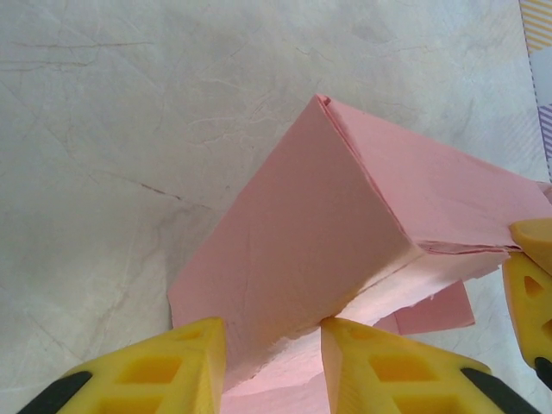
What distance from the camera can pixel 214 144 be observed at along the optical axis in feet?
0.511

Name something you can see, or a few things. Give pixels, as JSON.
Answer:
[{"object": "paper box", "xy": [302, 233]}]

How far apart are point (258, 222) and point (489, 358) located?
0.344 m

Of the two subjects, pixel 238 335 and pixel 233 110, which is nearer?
pixel 238 335

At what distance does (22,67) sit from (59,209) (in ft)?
0.160

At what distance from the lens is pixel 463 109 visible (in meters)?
0.334

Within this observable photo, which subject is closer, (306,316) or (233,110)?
(306,316)

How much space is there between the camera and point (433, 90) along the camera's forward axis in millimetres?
297

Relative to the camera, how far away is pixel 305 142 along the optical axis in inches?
3.29

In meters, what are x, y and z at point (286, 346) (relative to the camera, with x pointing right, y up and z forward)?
(0.004, -0.039, 0.095)

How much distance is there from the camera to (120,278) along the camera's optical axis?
12.6 cm

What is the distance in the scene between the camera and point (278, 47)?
0.608ft

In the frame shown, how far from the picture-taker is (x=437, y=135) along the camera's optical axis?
0.965ft

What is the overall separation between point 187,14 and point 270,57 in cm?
4.8

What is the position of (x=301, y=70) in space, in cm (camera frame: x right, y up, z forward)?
(1.8, 8.0, 19.5)

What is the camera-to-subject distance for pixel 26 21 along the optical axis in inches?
4.49

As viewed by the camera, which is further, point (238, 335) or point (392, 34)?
point (392, 34)
